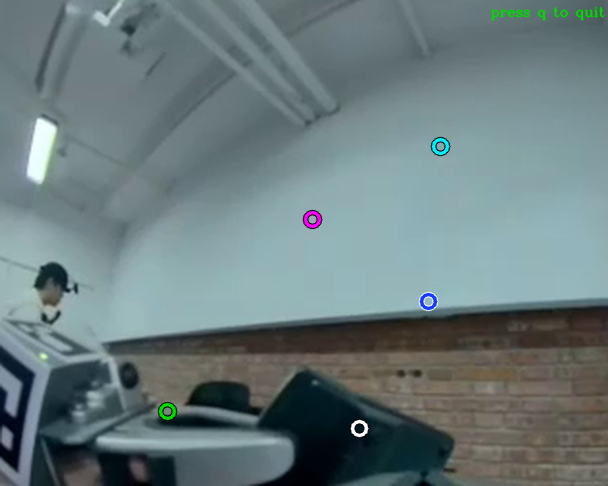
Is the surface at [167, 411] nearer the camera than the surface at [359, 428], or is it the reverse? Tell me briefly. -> It looks like the surface at [359, 428] is nearer.
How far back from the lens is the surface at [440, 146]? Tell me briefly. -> Roughly 1209 millimetres from the viewpoint.
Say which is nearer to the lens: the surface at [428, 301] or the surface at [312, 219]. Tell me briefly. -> the surface at [428, 301]
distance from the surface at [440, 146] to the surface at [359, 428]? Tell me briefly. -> About 1317 millimetres.
